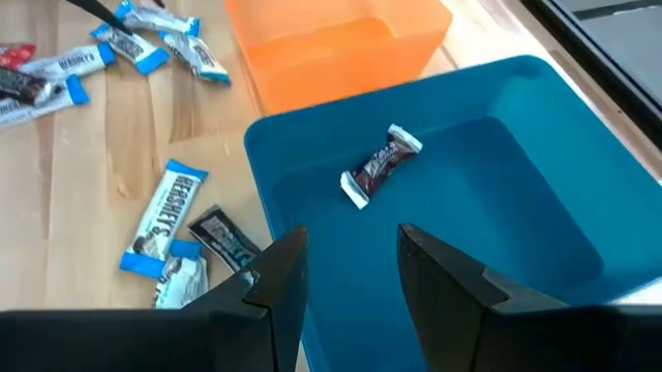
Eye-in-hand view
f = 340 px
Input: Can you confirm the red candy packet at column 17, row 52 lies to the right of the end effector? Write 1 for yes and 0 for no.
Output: 0
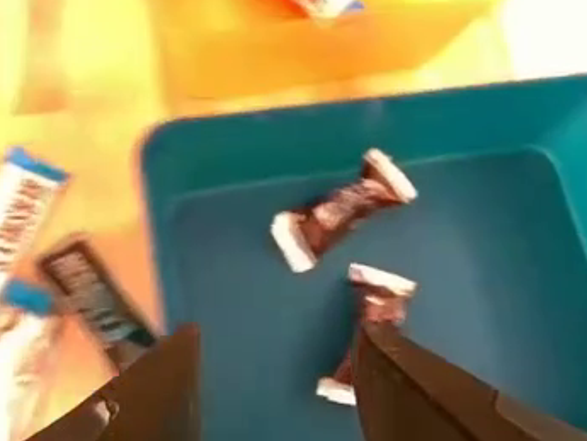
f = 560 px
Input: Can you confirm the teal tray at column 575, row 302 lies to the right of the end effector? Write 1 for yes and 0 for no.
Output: 1
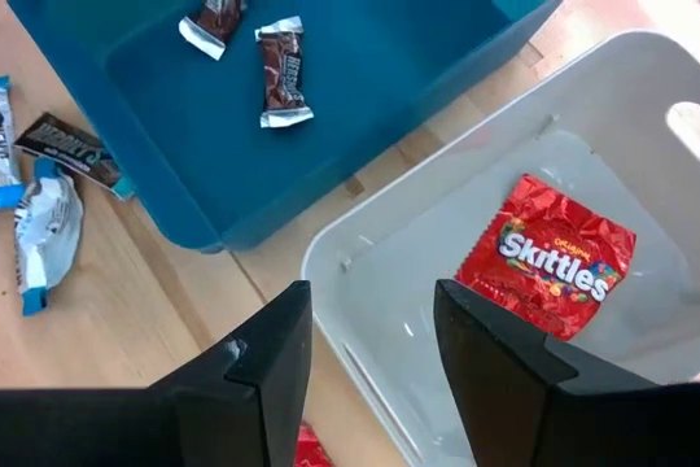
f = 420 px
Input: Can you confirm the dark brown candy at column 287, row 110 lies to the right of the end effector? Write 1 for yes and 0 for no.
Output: 0
